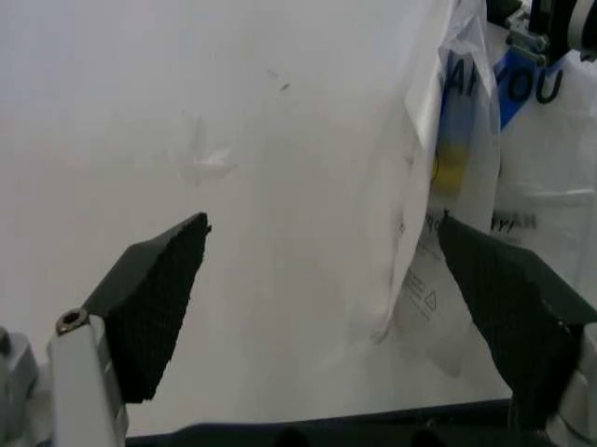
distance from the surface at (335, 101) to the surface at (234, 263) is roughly 214 mm
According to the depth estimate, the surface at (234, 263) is 418 mm from the camera.
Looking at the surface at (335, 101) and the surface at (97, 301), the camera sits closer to the surface at (97, 301).
